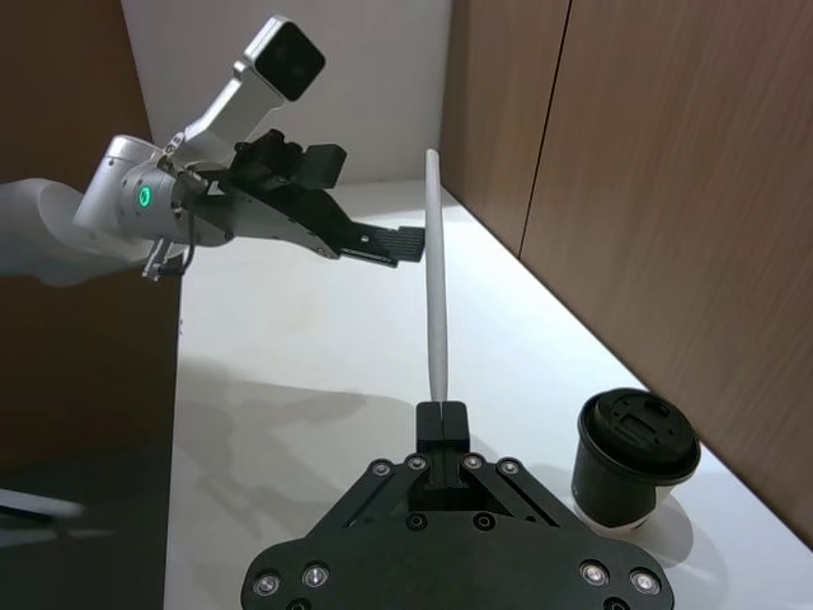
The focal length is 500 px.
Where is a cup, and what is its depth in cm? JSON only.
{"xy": [639, 445], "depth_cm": 36.0}
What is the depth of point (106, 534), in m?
1.138
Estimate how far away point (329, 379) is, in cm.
54.7
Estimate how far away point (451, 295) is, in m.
0.700
